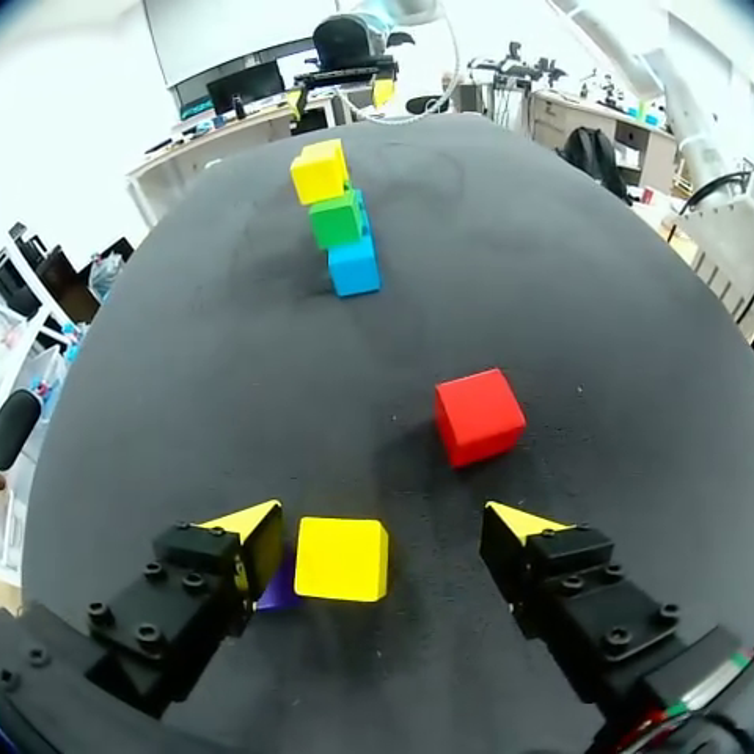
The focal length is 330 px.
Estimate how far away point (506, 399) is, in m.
0.133
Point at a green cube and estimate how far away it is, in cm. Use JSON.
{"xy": [336, 219], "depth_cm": 19.5}
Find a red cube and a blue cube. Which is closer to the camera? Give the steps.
Red cube: at (479, 415), depth ≈ 13.1 cm
Blue cube: at (354, 267), depth ≈ 20.6 cm
Comparison: 13.1 < 20.6
Closer: red cube
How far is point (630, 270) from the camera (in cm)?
21.5
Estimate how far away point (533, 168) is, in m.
0.351
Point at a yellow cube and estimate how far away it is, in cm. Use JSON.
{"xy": [340, 550], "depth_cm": 10.7}
